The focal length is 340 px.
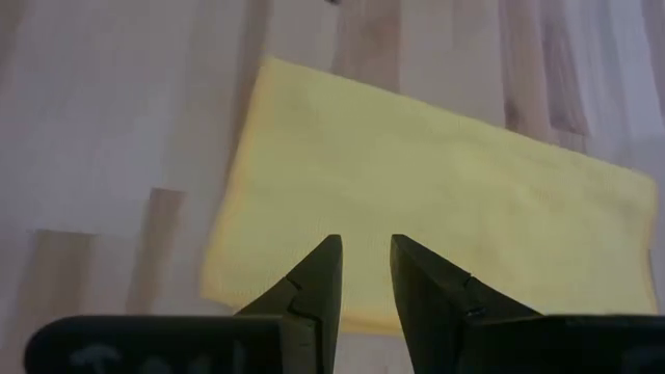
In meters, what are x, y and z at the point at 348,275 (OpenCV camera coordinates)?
(0.008, 0.049, 0.188)

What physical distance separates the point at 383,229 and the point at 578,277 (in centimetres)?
15.1

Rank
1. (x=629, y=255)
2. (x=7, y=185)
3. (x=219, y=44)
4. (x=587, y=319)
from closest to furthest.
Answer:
(x=587, y=319), (x=7, y=185), (x=219, y=44), (x=629, y=255)

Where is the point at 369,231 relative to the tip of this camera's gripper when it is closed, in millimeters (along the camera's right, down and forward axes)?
(10, 7, 89)

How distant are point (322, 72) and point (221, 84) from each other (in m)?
0.062

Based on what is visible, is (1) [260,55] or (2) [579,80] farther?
(2) [579,80]

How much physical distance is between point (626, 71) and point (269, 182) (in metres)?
0.339

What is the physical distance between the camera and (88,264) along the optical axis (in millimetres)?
155

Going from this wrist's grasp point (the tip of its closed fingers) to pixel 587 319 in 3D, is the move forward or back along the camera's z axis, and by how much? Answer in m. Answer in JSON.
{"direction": "back", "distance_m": 0.073}

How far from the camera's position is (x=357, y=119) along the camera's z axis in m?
0.212

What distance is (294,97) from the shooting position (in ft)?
0.670

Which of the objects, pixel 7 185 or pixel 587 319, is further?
pixel 7 185

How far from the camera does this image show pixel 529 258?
226 millimetres

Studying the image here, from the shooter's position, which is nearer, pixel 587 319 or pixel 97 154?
pixel 587 319

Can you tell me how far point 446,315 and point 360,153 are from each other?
0.149 metres

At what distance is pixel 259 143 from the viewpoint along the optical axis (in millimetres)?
191

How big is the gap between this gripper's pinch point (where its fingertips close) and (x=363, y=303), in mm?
90

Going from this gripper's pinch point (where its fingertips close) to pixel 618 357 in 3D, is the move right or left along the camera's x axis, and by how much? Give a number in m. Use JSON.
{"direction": "right", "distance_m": 0.020}

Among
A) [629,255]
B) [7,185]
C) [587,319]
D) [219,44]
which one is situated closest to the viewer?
[587,319]

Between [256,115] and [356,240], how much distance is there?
0.092m

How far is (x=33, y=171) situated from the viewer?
15.7cm

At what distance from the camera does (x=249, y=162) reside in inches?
7.37

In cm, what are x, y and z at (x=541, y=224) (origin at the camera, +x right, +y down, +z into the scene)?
(14.6, 2.6, 23.6)

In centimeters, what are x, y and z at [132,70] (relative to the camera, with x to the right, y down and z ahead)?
(-10.9, -6.4, 18.1)

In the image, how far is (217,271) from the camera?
16.9cm

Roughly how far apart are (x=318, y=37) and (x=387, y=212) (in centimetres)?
12.1

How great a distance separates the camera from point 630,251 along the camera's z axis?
0.834 feet
